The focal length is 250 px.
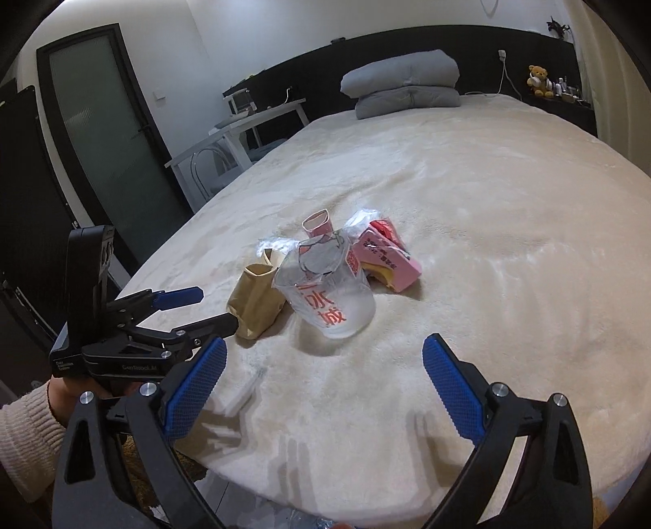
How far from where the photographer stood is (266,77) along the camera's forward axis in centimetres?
156.8

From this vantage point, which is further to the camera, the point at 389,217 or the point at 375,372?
the point at 389,217

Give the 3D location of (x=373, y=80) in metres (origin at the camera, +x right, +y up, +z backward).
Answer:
(0.284, 1.047, -1.073)

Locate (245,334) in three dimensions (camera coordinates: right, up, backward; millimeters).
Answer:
(-79, -67, -244)

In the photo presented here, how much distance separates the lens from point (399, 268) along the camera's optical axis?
0.692 feet

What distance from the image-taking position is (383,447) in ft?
0.480

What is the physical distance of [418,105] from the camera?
107.7 cm

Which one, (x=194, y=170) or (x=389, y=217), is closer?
(x=389, y=217)

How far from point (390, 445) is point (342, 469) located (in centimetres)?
4.2

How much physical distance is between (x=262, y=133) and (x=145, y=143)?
1.054 m

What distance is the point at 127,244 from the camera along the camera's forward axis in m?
1.128

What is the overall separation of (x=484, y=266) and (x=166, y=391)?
10.56 inches

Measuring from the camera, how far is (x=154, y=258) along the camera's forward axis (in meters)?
0.555

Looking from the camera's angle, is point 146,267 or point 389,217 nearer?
point 389,217

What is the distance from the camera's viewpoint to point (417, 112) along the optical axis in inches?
38.50

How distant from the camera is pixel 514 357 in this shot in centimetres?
14.2

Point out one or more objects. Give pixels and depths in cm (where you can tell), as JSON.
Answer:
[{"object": "clear plastic cup", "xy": [330, 297]}, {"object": "knit sleeve", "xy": [25, 440]}, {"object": "brown paper bag", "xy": [256, 301], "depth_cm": 22.9}, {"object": "white desk", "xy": [244, 122], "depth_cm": 106.4}]

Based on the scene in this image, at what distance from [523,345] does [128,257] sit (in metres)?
1.635
